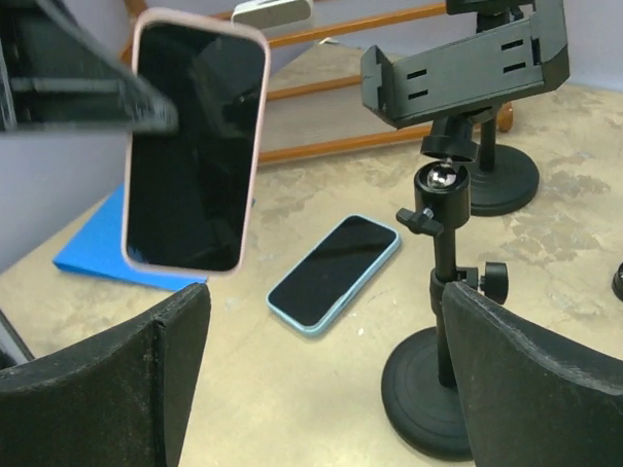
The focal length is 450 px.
Looking through the camera, the phone stand at (x=447, y=187) is about 8.3 inches away.
The nearer to the camera, of the spot at (x=518, y=458) and the spot at (x=152, y=48), is the spot at (x=518, y=458).
From the spot at (x=152, y=48) to the phone stand at (x=447, y=187) it is 7.0 inches.
The spot at (x=68, y=52) appears at a camera distance of 9.3 inches.
The nearer to the camera, of the spot at (x=99, y=344) and the spot at (x=358, y=88), is the spot at (x=99, y=344).
Taking depth into account, the spot at (x=358, y=88) and the spot at (x=99, y=344) are 26.7 inches apart.
